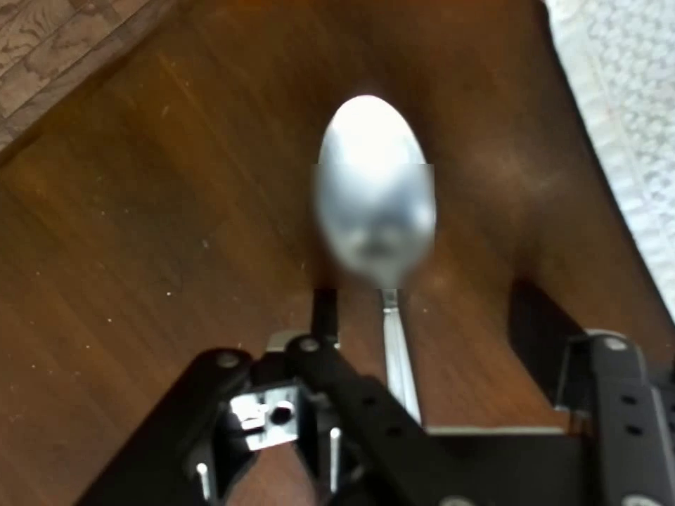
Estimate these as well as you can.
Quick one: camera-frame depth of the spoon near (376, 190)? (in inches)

5.7 inches

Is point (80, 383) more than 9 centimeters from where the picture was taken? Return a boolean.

True

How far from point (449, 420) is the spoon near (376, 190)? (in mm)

93 millimeters

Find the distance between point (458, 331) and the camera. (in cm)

17.4 centimeters

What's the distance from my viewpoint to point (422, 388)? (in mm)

182 millimeters

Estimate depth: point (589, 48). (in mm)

142 millimeters

